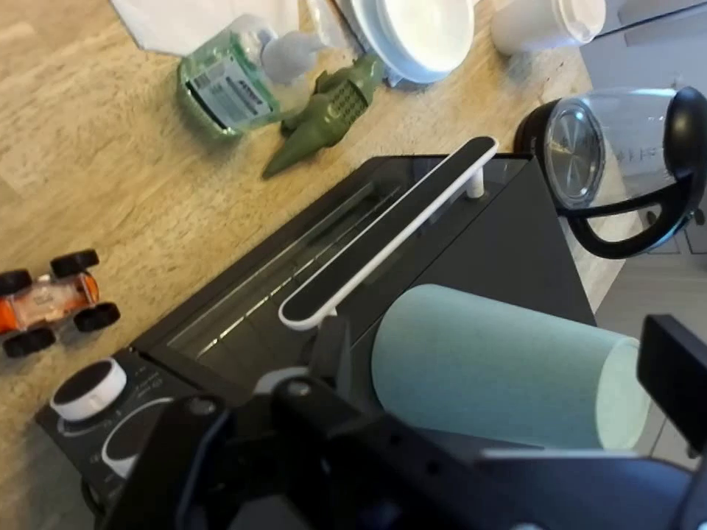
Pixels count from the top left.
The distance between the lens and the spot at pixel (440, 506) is 7.3 centimeters.
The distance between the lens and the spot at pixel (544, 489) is 8.6 centimeters.
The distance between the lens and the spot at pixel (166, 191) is 44.3 centimeters.
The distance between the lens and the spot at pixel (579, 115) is 64.8 centimeters.
